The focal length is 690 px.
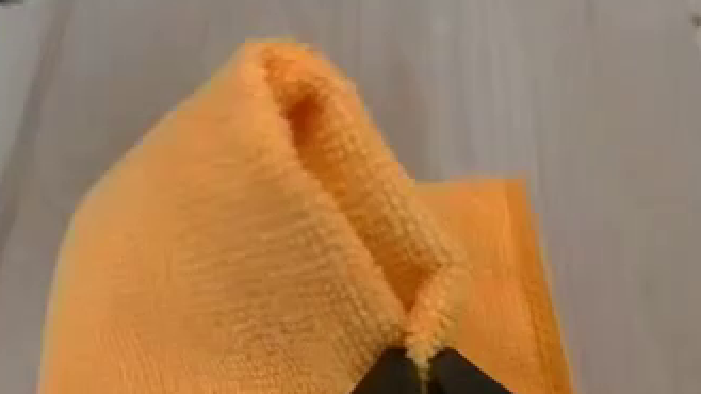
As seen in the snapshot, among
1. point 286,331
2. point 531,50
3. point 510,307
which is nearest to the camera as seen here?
point 286,331

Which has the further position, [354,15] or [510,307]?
[354,15]

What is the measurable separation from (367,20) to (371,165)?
100mm

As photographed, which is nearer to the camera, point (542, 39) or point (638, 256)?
point (638, 256)

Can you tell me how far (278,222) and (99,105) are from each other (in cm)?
11.1

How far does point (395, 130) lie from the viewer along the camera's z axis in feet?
0.616

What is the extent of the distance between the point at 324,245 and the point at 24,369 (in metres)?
0.096

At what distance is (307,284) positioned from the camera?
112mm

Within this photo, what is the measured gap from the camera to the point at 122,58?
21.1 cm

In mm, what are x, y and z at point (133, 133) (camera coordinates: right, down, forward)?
(-61, -18, 196)

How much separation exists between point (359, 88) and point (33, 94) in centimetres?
9.7

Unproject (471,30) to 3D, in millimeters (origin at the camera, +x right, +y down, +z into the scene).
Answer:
(35, -47, 204)

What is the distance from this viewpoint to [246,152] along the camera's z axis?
120mm

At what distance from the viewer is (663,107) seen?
184 mm

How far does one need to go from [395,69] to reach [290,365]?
0.359 ft

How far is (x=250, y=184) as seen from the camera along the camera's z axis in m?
0.119

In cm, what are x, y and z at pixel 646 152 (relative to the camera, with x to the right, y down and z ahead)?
(7.6, -1.1, 17.7)

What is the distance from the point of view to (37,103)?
0.206 meters

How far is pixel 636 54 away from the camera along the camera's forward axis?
0.636 ft

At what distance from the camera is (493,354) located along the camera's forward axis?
150 millimetres

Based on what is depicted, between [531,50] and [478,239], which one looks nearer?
[478,239]

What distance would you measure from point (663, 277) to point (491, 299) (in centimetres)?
4.1

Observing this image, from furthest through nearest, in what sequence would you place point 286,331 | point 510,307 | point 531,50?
point 531,50 → point 510,307 → point 286,331
